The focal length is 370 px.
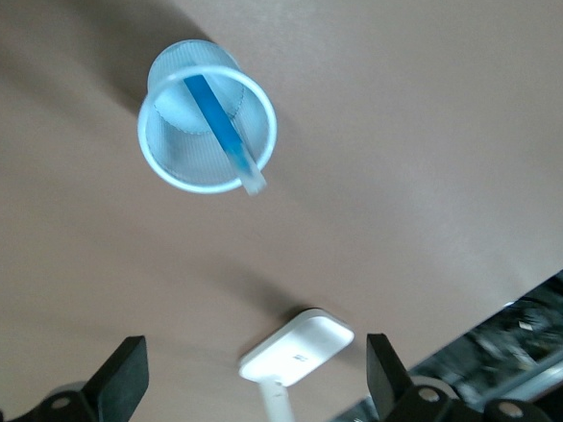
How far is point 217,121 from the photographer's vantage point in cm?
26.5

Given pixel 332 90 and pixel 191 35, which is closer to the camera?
pixel 191 35

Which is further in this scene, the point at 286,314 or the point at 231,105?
the point at 286,314

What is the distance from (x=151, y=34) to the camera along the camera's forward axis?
282 mm

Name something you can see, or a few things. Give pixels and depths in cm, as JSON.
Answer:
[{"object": "marker", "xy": [218, 116], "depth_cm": 26.7}]

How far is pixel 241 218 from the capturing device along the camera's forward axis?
16.29 inches

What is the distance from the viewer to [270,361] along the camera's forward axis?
1.866 ft

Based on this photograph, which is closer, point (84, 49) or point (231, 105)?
point (84, 49)

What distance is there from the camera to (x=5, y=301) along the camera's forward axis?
1.308ft

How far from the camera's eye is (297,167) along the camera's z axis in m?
0.392

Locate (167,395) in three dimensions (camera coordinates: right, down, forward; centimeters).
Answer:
(-17.9, 29.1, 58.6)

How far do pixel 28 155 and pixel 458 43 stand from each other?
0.405 meters

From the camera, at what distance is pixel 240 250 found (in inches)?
17.42

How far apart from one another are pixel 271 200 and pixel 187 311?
0.194m

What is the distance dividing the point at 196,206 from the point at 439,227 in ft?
1.085

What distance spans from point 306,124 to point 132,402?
288 millimetres

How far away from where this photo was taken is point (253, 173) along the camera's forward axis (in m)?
0.259

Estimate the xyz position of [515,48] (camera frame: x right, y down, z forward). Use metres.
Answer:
(0.239, -0.166, 0.374)
